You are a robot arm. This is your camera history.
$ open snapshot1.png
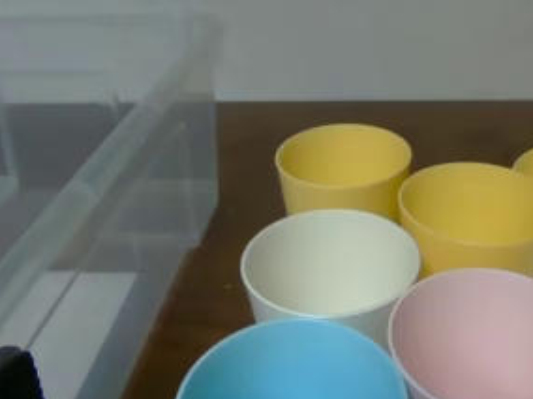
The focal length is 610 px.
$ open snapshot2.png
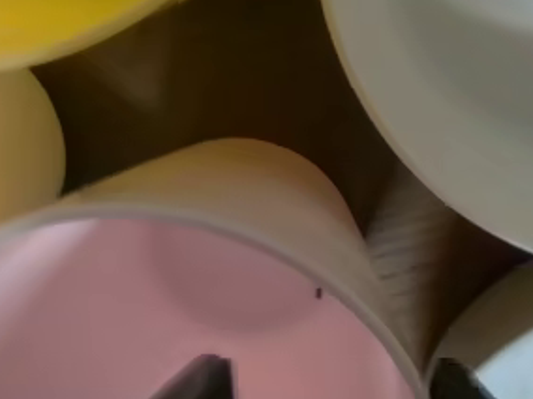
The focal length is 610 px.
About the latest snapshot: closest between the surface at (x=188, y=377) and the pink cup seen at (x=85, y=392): the surface at (x=188, y=377)
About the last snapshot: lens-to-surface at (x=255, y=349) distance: 15.7 centimetres
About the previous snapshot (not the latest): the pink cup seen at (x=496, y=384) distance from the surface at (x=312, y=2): 41.3 centimetres
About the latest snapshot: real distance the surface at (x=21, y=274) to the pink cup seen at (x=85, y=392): 3.7 centimetres
